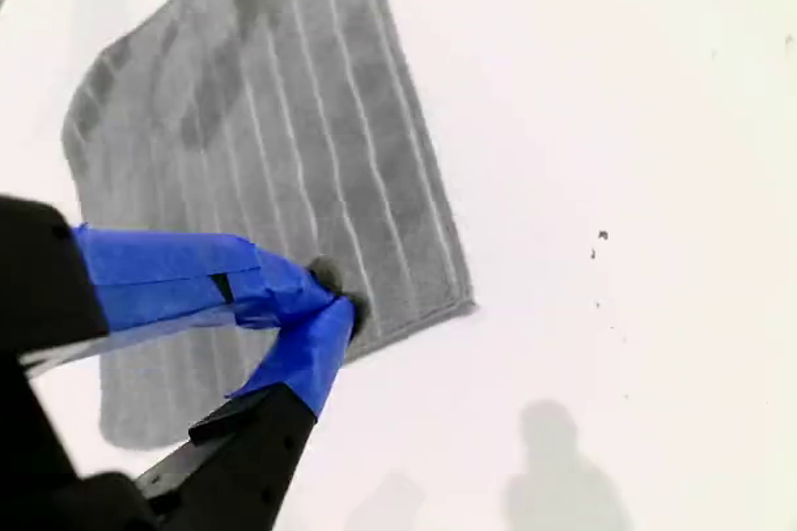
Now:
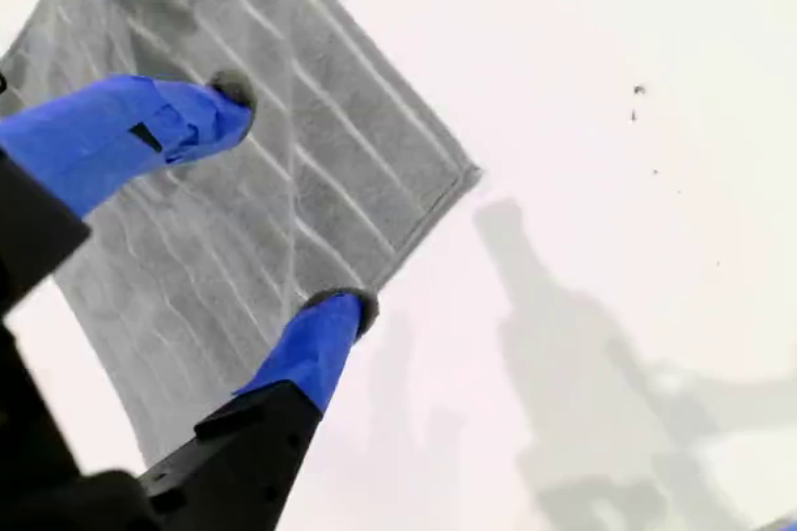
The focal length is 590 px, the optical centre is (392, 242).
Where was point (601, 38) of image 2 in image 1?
[588, 180]
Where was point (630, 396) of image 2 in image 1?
[531, 487]
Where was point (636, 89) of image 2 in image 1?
[600, 234]
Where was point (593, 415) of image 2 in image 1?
[496, 495]
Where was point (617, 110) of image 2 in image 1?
[584, 242]
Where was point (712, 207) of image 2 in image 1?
[638, 345]
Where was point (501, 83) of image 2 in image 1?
[501, 190]
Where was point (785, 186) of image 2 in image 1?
[700, 346]
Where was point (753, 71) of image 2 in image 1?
[698, 244]
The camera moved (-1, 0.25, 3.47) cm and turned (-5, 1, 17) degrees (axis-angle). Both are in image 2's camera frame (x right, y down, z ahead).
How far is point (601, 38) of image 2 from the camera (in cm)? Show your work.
In image 1: (588, 180)
Lens distortion: small
With the camera's turn undone = (588, 180) rotated by (5, -1, -17) degrees = (545, 74)
Shift in x = 545 - 601 = -56 px
Pixels from centre = 545 - 392 = 153 px
Depth = (focal length * move right - pixels from centre * move ahead) / shift = (590 * (-1) - 153 * 3.47) / (-56) = (-590 - 530.91) / (-56) = -1120.91 / (-56) = 20.0 cm
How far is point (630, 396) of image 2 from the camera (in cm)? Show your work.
In image 1: (531, 487)
Lens distortion: small
With the camera's turn undone = (531, 487) rotated by (5, -1, -17) degrees = (572, 381)
Shift in x = 572 - 630 = -58 px
Pixels from centre = 572 - 392 = 180 px
Depth = (focal length * move right - pixels from centre * move ahead) / shift = (590 * (-1) - 180 * 3.47) / (-58) = (-590 - 624.6) / (-58) = -1214.6 / (-58) = 20.9 cm
